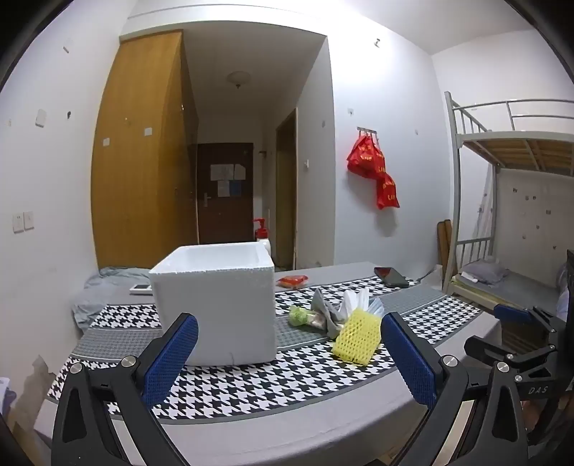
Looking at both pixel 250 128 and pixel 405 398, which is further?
pixel 250 128

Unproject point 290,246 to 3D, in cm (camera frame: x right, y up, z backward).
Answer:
(2.9, 4.5, -313.1)

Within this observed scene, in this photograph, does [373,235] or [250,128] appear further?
[250,128]

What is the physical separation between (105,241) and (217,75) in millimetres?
2253

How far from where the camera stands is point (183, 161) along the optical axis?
2205mm

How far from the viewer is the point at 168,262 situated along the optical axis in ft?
1.00

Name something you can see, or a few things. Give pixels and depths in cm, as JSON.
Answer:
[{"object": "white foam box", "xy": [215, 305], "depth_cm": 27.7}]

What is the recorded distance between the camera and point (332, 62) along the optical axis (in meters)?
1.32

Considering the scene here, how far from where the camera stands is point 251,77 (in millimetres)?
2116

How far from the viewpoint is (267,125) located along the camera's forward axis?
10.999 ft

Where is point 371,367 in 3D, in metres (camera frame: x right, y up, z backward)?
(0.130, -0.186, -0.295)

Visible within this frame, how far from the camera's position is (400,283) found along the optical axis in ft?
1.98

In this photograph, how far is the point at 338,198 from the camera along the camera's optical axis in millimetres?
1586

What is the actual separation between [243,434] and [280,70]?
2931 mm

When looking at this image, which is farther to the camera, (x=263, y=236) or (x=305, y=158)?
(x=305, y=158)

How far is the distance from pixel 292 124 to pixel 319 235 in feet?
4.62

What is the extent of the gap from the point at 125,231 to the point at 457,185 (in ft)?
7.64

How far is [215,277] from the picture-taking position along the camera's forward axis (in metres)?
0.27
